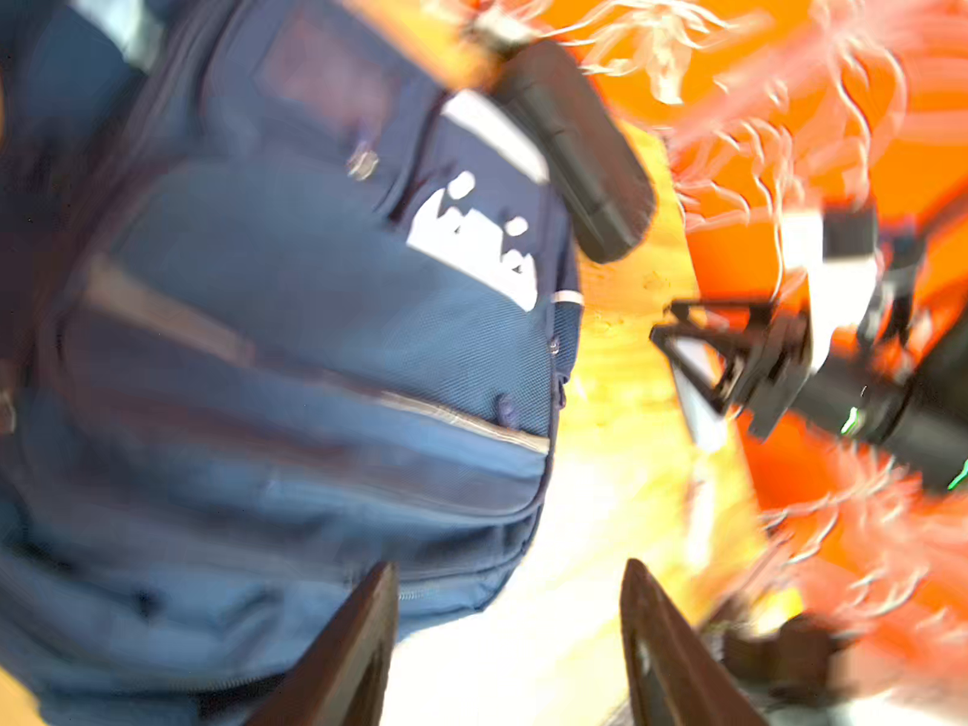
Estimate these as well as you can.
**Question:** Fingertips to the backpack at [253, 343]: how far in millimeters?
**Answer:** 162

